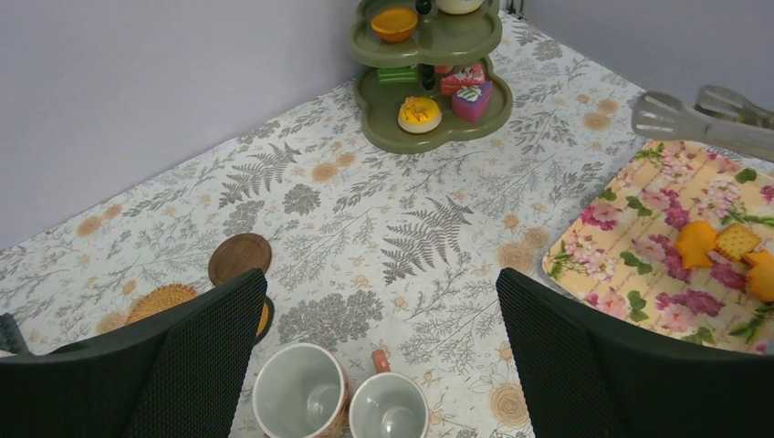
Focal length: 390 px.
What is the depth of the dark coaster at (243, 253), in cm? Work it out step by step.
Actual size ≈ 8.9 cm
Opposite edges: (209, 264), (271, 248)
Apparent size = sqrt((271 - 209)^2 + (264 - 248)^2) = 64 px
Distance from the camera = focal length * actual size / apparent size = 390 * 8.9 / 64 = 54.2 cm
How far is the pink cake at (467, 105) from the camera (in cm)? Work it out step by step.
Actual size ≈ 5.8 cm
Opposite edges: (461, 118), (478, 84)
Apparent size = sqrt((478 - 461)^2 + (118 - 84)^2) = 38 px
Distance from the camera = focal length * actual size / apparent size = 390 * 5.8 / 38 = 59.5 cm
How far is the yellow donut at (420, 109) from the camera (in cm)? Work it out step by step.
Actual size ≈ 6.7 cm
Opposite edges: (398, 115), (441, 115)
Apparent size = 441 - 398 = 43 px
Distance from the camera = focal length * actual size / apparent size = 390 * 6.7 / 43 = 60.8 cm
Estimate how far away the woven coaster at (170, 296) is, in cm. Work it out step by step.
Actual size ≈ 8.6 cm
Opposite edges: (129, 311), (190, 287)
Apparent size = sqrt((190 - 129)^2 + (311 - 287)^2) = 66 px
Distance from the camera = focal length * actual size / apparent size = 390 * 8.6 / 66 = 50.8 cm
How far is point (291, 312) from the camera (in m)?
0.488
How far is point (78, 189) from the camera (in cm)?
61.3
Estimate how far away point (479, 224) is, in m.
0.524
